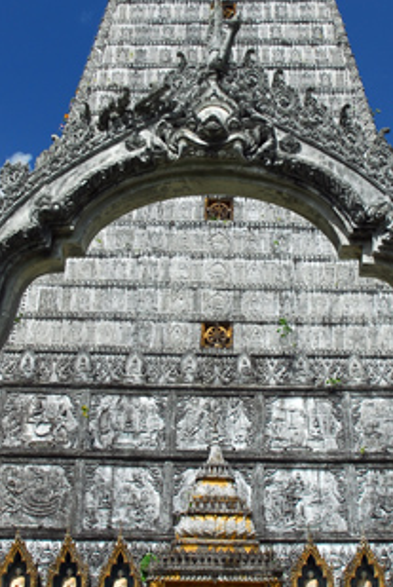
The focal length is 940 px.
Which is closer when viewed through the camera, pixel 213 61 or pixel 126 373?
pixel 213 61

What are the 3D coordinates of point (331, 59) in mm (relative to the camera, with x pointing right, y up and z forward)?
(4771, 8258, 33220)

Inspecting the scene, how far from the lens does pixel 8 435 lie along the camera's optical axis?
25.1 metres

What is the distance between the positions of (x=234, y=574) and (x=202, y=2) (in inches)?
919

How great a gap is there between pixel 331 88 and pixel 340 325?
9432 millimetres

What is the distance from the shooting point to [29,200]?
5.91 metres

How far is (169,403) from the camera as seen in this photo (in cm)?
2566

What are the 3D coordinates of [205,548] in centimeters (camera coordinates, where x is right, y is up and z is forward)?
(18, -483, 1788)

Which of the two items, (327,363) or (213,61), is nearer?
(213,61)

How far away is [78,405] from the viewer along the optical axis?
25.7 metres

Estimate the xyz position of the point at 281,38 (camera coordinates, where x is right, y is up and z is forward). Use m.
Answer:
(3.07, 9.14, 33.80)

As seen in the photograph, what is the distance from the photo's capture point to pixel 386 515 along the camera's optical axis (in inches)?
927

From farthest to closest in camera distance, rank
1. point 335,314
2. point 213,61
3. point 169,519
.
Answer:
1. point 335,314
2. point 169,519
3. point 213,61

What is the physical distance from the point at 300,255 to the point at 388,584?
1123cm

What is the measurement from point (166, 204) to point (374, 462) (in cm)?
1050

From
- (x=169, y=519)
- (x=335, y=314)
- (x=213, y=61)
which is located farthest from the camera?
(x=335, y=314)

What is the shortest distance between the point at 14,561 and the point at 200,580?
5105 millimetres

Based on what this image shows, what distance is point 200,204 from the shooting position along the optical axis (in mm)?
30095

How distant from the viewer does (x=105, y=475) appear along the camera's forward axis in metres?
24.4

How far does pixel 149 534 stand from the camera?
2315cm

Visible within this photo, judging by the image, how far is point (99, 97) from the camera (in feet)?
101

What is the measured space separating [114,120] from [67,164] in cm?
43
